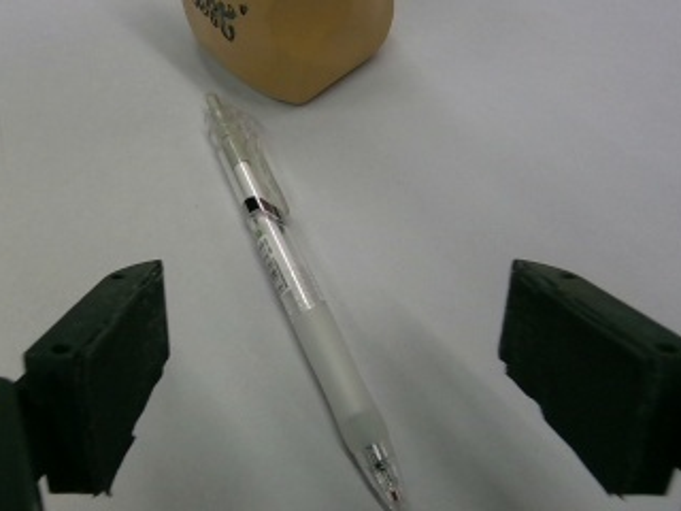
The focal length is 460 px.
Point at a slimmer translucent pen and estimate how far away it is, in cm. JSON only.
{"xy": [360, 426], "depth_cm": 12.2}
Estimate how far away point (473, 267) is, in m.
0.14
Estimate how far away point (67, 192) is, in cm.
16.7
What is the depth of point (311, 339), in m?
0.13
